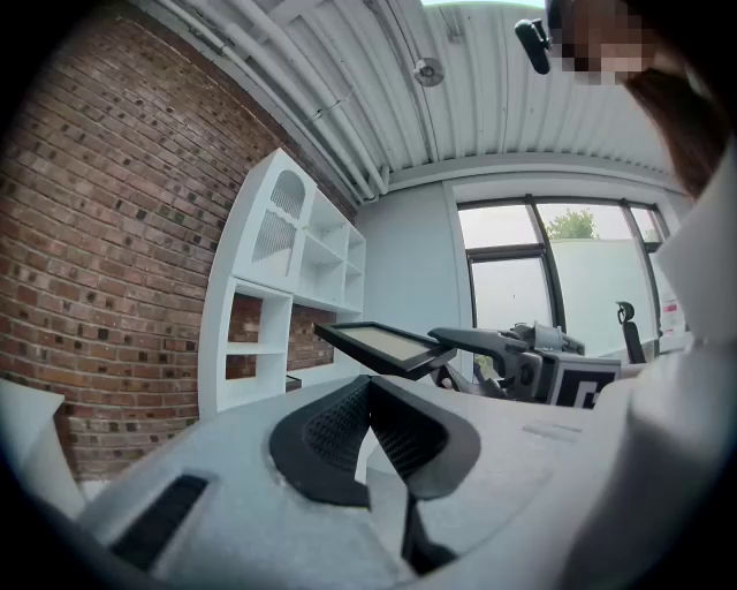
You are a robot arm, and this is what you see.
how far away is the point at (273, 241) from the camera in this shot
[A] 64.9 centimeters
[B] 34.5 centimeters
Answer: A
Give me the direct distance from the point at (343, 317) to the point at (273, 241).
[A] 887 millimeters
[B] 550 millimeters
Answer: A
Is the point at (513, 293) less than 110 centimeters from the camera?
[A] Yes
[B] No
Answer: B
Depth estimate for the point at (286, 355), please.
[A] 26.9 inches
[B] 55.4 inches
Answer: A
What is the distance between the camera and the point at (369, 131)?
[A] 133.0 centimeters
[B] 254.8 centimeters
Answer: A
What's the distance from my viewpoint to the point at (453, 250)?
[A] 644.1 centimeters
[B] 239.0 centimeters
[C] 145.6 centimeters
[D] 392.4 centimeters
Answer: C
